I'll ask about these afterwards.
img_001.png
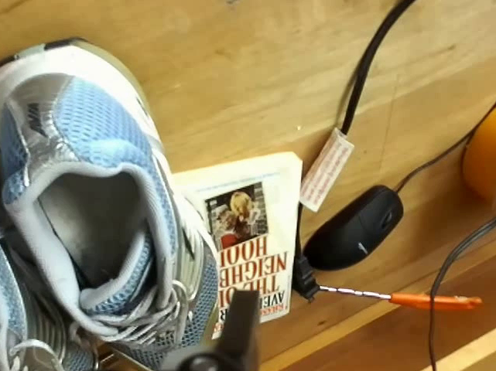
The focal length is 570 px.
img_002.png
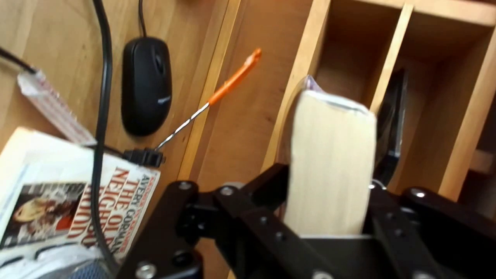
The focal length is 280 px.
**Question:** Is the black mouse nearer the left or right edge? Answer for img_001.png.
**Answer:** right

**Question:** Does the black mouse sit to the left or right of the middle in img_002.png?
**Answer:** left

